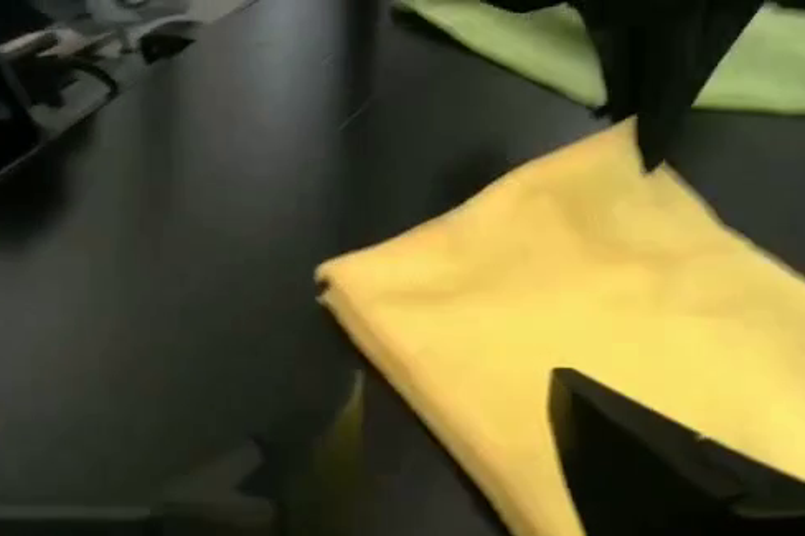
<question>Suppose the robot wants the golden yellow towel located at (583,272) dead centre in its view. Should it rotate the camera right or left?
(A) left
(B) right</question>
<answer>B</answer>
<question>To make the centring error on the lime green towel located at (799,68) worse, should the camera be rotated right or left?
(A) left
(B) right</question>
<answer>A</answer>
<question>To shove the lime green towel located at (799,68) toward the middle of the image, which side of it do you press on, right or left?
(A) left
(B) right</question>
<answer>B</answer>
